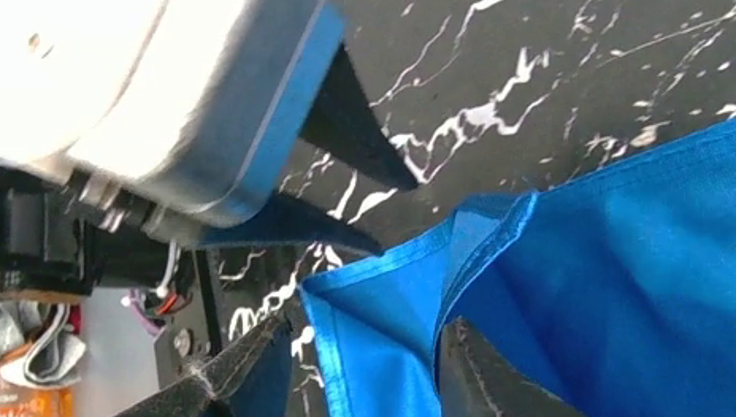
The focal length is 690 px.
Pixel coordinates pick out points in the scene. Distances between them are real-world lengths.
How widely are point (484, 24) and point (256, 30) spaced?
21.1cm

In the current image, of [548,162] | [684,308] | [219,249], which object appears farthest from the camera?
[219,249]

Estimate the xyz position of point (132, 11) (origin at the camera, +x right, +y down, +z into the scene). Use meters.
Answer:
(-0.029, -0.024, 0.087)

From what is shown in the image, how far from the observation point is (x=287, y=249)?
0.40 meters

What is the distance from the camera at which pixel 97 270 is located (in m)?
0.48

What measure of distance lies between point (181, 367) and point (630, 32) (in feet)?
1.31

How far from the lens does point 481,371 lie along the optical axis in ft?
0.34

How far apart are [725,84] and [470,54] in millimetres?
114

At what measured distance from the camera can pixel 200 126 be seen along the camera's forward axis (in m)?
0.09

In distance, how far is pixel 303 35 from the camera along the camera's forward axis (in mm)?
99

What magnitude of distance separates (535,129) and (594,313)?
73 mm

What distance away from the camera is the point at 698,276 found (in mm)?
197

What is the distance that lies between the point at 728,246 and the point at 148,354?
1.625 feet

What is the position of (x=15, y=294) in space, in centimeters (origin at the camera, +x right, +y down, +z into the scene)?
(-22.6, 5.6, 44.7)

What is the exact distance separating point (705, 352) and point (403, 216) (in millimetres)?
151

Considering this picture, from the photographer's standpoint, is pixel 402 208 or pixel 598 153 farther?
pixel 402 208

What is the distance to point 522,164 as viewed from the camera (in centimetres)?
26.0

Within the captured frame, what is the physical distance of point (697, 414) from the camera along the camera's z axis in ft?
0.63

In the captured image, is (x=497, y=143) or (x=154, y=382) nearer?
(x=497, y=143)

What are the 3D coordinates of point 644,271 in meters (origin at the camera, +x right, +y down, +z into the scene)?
(0.087, 0.020, 0.211)

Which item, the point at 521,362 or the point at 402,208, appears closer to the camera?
the point at 521,362

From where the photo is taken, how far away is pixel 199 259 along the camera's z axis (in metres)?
0.50

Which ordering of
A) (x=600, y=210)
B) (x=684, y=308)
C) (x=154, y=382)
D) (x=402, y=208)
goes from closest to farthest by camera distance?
1. (x=684, y=308)
2. (x=600, y=210)
3. (x=402, y=208)
4. (x=154, y=382)
